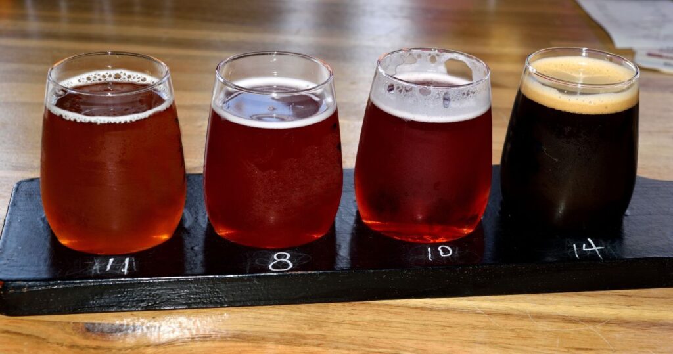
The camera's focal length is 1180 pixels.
<question>Measure the glass of dark beer @ (110, 153) for me, longest side. In m, please. A rough figure will do.</question>
<answer>I'd say 0.09 m.</answer>
<question>What gripper opening do I need for the glass of dark beer @ (110, 153), in m? A rough figure will do.</question>
<answer>That'd be about 0.06 m.</answer>
<question>what depth is the glass of dark beer @ (110, 153) at
In m, please. A rough figure will do.</question>
<answer>That's 0.53 m.</answer>
<question>Report the depth value at the beer flight @ (303, 148). In m, please. A rough figure will do.</question>
<answer>That's 0.55 m.</answer>
